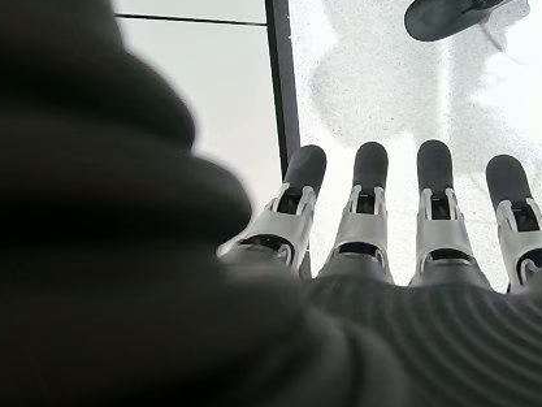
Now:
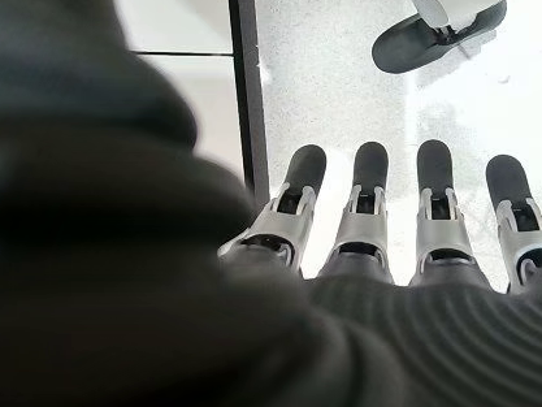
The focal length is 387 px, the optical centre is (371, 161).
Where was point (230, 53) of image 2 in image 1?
[264, 23]
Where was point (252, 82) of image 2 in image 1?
[284, 54]
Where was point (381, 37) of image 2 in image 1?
[414, 3]
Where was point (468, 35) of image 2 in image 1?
out of view
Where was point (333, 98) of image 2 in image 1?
[364, 68]
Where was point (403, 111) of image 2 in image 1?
[436, 80]
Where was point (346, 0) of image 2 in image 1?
out of view
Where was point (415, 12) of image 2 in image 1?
out of view
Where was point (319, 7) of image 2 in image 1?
out of view
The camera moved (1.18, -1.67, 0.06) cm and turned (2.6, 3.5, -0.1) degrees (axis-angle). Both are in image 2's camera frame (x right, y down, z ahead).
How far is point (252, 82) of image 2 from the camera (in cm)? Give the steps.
Match in image 1: (284, 54)
Lens distortion: small
Without the rotation = (284, 54) rotated by (-2.6, -3.5, 0.1) degrees = (260, 71)
Shift in y = 71 - 82 = -11 px
Pixels from centre = 71 - 161 = -90 px
Depth = (focal length * move down - pixels from centre * move ahead) / shift = (387 * (-1.67) - (-90) * 0.06) / (-11) = (-646.29 - (-5.4)) / (-11) = -640.89 / (-11) = 58.3 cm
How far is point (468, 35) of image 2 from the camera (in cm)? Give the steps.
Match in image 1: out of view, so can't triangulate
Depth ~ 49.3 cm
